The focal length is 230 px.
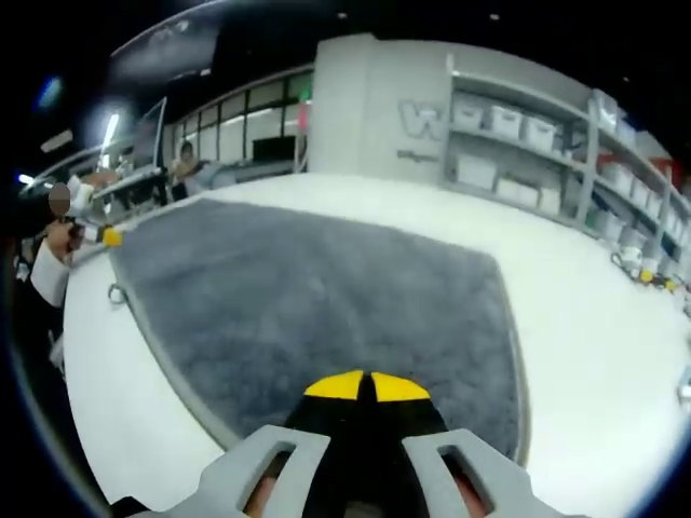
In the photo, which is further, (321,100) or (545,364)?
(321,100)

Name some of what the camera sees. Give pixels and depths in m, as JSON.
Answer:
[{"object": "towel", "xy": [324, 301], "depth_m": 0.176}]

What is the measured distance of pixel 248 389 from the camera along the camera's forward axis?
0.330 feet

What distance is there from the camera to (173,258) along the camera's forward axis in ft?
0.71

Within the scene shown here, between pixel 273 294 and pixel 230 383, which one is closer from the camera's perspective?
pixel 230 383

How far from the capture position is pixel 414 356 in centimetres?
13.2

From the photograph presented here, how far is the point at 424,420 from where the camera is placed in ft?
0.23

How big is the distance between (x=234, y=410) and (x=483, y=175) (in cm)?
239.8

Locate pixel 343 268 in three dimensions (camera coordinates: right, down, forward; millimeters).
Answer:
(-15, -1, 224)

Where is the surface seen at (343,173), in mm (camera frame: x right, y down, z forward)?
(-193, -1202, 2701)

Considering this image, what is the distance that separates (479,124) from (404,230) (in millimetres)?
2073

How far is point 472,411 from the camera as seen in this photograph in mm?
95

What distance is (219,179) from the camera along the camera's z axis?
1893 millimetres

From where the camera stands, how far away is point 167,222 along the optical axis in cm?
34.2

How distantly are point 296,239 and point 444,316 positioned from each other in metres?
0.20

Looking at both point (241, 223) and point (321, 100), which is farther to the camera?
point (321, 100)

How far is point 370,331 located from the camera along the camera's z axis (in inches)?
5.89

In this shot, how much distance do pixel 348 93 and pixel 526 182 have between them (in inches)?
91.48
